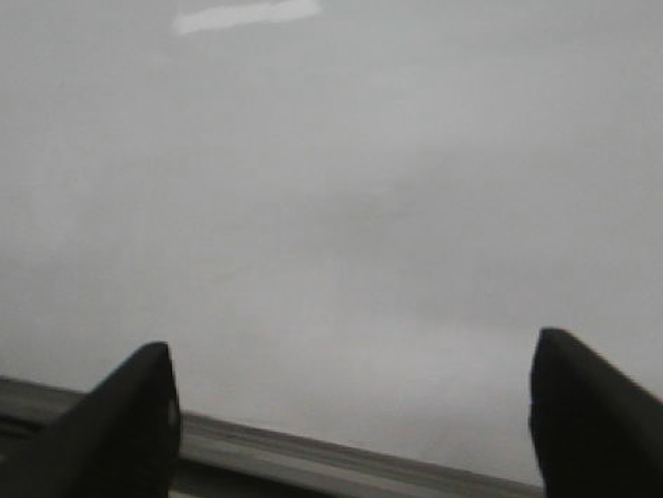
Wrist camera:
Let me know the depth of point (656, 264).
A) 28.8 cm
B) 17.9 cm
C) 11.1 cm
B

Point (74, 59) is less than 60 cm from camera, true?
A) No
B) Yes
B

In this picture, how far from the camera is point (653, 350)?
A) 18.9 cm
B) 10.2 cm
A

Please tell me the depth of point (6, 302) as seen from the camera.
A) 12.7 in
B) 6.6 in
A

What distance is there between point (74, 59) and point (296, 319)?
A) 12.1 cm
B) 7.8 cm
A

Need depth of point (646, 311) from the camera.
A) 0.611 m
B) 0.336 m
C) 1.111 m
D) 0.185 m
D

